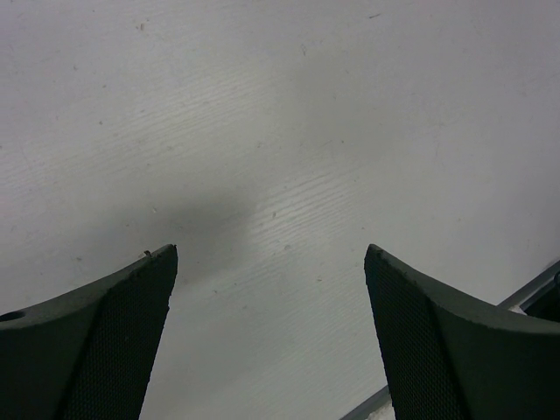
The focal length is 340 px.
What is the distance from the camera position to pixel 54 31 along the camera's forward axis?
0.590 feet

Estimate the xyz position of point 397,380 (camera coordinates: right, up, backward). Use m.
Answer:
(0.036, -0.054, -0.108)

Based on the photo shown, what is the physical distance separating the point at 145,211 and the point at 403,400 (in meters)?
0.167

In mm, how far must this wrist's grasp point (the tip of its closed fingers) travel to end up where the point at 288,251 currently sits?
91

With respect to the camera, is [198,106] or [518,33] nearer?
[198,106]

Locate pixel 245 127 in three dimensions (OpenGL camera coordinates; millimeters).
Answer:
(-26, 55, -220)

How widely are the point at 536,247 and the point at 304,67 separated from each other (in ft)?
0.924

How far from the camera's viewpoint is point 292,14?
223 millimetres

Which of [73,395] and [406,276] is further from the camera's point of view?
[406,276]

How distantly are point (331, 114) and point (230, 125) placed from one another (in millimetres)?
72

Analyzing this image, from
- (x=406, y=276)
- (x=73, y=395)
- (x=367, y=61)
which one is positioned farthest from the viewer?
(x=367, y=61)

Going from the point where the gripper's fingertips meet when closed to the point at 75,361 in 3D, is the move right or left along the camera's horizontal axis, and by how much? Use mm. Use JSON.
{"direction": "left", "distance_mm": 39}

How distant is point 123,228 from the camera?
0.659ft

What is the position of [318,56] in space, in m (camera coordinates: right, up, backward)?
(0.023, 0.107, -0.233)

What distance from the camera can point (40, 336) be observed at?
65mm

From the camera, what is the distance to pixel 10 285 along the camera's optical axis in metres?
0.184

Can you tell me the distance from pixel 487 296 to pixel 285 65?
0.878 feet

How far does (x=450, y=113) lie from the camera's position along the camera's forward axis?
0.903 ft

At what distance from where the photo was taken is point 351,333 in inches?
10.35

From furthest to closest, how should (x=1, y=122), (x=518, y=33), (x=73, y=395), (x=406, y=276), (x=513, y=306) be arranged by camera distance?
(x=513, y=306), (x=518, y=33), (x=1, y=122), (x=406, y=276), (x=73, y=395)

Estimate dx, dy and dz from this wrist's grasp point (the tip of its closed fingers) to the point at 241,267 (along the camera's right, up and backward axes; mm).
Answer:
(-22, -12, -79)

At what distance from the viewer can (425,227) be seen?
277 mm

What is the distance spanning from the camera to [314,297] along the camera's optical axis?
24.9 centimetres

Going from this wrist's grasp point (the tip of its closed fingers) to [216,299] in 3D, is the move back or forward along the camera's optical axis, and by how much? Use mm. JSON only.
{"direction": "forward", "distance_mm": 76}

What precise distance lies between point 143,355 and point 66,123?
0.462 ft

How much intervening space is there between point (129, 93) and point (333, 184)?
0.143 meters

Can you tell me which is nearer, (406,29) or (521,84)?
(406,29)
